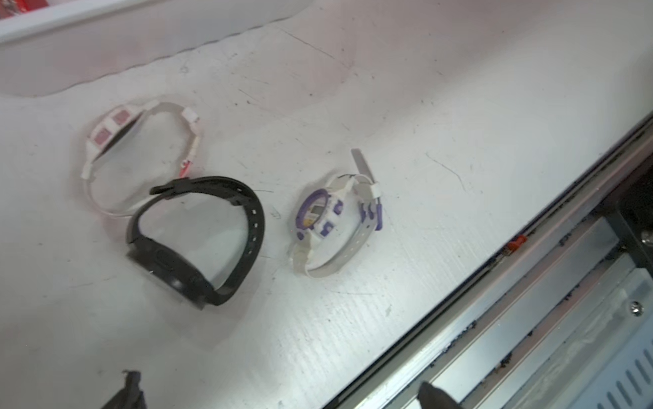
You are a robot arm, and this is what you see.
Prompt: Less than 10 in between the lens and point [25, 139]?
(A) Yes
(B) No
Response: A

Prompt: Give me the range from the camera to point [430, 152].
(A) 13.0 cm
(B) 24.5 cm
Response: B

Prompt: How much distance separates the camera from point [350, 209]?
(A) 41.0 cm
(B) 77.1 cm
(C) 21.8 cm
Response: C

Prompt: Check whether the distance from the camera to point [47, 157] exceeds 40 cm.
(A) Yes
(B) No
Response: B

